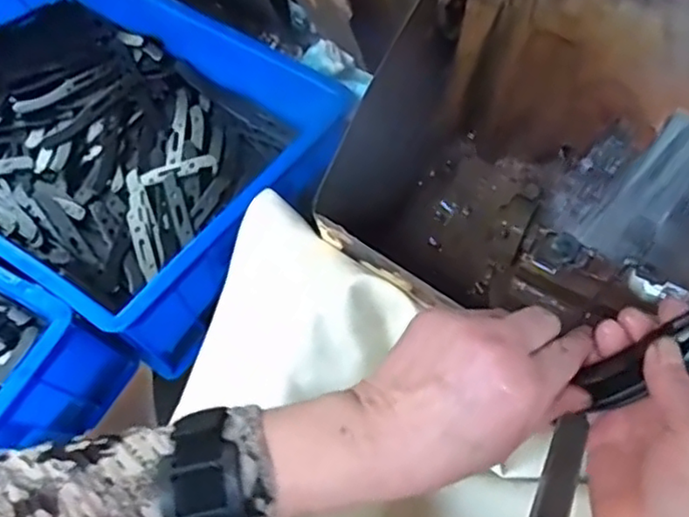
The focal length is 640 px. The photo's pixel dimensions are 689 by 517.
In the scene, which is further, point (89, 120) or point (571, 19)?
point (89, 120)

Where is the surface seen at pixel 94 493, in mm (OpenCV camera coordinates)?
(-104, 99, 278)

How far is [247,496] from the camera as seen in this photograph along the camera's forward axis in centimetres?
28.1

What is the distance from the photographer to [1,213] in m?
0.66

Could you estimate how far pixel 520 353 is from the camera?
29.4 cm

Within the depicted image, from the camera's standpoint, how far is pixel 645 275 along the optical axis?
17.86 inches

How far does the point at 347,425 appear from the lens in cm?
29.7

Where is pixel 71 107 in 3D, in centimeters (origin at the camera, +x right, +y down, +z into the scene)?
(-28.4, -15.7, 71.4)

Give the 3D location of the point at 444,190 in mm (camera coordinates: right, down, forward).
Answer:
(107, -71, 670)

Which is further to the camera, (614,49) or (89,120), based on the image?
(89,120)

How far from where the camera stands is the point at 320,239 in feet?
1.56

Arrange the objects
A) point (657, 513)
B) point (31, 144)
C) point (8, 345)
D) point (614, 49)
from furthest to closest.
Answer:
1. point (31, 144)
2. point (8, 345)
3. point (614, 49)
4. point (657, 513)

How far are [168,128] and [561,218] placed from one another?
0.43m

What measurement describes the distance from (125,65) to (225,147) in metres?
0.15

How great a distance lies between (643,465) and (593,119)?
0.34m

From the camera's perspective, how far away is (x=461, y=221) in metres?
0.66

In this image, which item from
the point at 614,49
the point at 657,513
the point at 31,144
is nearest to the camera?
the point at 657,513

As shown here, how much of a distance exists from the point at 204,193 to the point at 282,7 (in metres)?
0.20

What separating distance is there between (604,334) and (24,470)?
0.28 m

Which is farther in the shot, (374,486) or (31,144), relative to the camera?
(31,144)

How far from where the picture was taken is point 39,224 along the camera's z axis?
0.66 m

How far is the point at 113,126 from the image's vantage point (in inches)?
28.28

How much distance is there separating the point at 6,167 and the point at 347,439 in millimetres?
558
